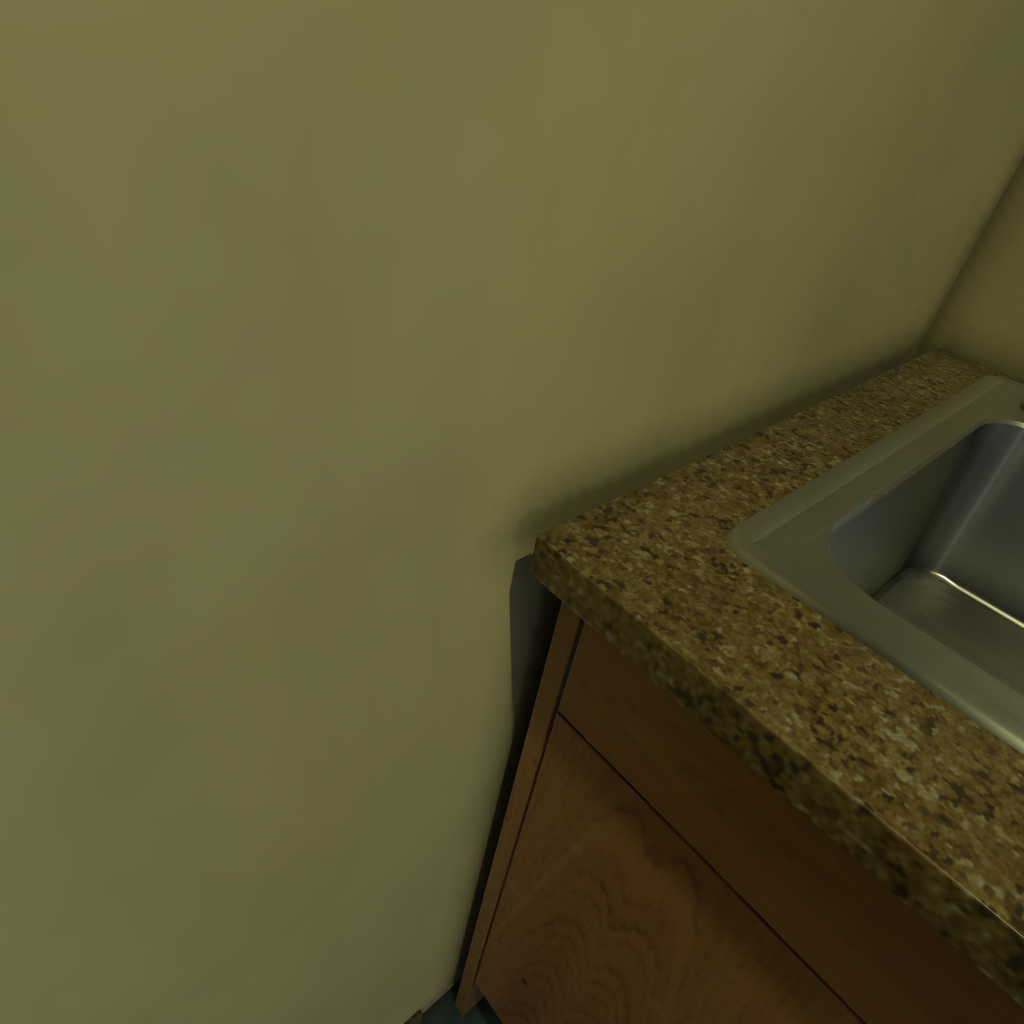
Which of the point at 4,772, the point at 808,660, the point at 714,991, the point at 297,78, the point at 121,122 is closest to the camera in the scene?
the point at 121,122

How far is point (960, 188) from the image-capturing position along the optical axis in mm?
577

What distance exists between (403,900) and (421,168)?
2.084ft

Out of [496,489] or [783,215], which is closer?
[496,489]

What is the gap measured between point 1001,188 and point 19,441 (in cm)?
82.6

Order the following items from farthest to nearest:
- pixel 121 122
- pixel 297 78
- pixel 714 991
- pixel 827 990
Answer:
pixel 714 991 > pixel 827 990 > pixel 297 78 > pixel 121 122

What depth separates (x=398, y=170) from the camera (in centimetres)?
22.5

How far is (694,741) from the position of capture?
15.57 inches

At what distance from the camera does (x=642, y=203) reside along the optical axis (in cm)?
31.6

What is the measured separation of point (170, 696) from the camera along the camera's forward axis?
0.288 meters

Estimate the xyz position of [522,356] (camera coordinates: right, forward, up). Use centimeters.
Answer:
(0.5, 31.9, 7.5)

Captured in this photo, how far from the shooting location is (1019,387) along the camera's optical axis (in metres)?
0.669

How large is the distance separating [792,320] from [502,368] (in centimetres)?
29.2

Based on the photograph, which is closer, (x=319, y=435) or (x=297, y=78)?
(x=297, y=78)

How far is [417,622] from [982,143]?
0.606 metres

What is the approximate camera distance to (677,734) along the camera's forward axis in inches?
15.94

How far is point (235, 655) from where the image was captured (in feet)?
0.987

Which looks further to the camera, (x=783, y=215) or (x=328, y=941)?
(x=328, y=941)

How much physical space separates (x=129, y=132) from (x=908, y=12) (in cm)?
42.6

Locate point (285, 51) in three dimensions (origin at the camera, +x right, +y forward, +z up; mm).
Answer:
(-63, 184, 128)

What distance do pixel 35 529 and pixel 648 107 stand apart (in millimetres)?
286

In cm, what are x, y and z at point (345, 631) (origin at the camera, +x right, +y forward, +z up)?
(-8.7, 34.5, -6.2)

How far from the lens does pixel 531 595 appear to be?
0.461m
